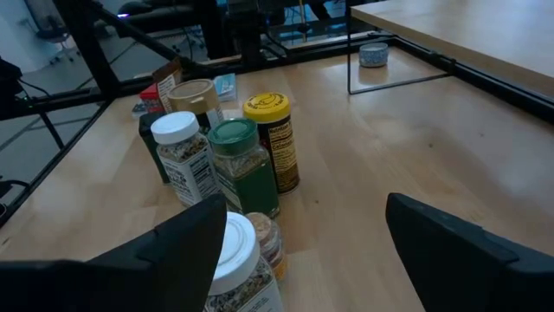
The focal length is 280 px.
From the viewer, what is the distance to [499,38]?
240mm

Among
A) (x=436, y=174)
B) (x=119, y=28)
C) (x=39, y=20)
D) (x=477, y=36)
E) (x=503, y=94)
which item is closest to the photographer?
(x=477, y=36)

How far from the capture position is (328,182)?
13.20 inches

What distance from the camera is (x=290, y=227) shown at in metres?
0.287

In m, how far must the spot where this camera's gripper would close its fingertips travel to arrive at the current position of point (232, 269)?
0.052

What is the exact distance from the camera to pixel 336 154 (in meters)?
0.377

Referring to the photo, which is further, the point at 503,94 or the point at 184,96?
the point at 503,94

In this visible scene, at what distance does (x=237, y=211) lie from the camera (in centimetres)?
28.2

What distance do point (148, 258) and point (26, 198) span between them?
480 millimetres

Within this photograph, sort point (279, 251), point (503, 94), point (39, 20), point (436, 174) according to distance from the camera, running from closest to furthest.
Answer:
point (279, 251), point (436, 174), point (503, 94), point (39, 20)

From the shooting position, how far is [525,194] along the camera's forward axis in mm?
282

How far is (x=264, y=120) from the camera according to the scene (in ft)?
0.893

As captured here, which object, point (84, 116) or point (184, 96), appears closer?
point (184, 96)

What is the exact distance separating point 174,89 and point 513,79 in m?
0.329

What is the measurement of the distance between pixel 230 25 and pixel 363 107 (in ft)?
1.227

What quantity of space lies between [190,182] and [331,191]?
0.511 ft

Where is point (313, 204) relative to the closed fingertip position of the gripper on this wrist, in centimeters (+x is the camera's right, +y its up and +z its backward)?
(2.8, -3.3, -19.9)

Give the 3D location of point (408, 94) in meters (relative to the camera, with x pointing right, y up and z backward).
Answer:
(0.231, 0.113, -0.497)

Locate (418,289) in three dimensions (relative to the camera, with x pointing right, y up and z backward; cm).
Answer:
(4.4, -4.1, -8.6)

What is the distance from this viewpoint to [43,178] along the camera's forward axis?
1.424ft

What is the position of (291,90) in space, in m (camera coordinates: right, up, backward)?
(0.027, 0.136, -0.574)

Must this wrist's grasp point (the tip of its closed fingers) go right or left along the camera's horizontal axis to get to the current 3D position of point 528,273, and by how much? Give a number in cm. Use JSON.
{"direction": "right", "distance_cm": 3.7}

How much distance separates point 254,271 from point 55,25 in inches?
190.95

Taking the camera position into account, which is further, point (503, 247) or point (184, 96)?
point (184, 96)

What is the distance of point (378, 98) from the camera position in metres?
0.499

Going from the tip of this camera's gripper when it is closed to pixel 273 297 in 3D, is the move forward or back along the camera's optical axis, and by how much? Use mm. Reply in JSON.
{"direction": "forward", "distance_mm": 66}

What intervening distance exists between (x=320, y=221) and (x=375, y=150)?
144mm
